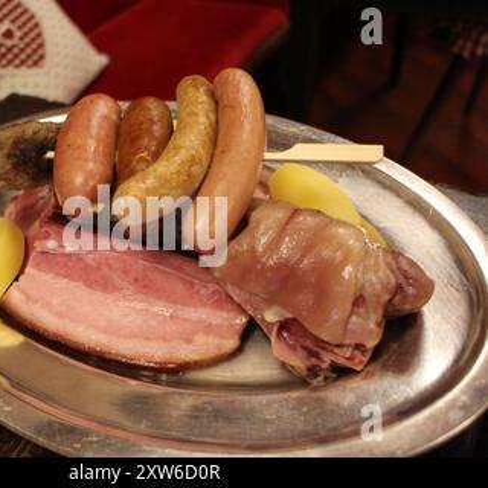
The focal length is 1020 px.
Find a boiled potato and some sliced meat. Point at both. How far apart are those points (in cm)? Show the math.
Boiled potato: at (317, 195), depth ≈ 65.9 cm
Sliced meat: at (122, 304), depth ≈ 61.2 cm
Gap across the image ≈ 14.2 cm
Depth gap = 65.9 − 61.2 = 4.7 cm
Total distance = √(gap across the image² + depth gap²) = √(14.2² + 4.7²) = 15.0 cm
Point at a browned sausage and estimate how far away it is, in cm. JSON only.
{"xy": [232, 151], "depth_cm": 60.2}
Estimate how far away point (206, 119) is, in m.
0.618
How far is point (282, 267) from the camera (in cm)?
58.3
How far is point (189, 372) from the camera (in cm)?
59.4
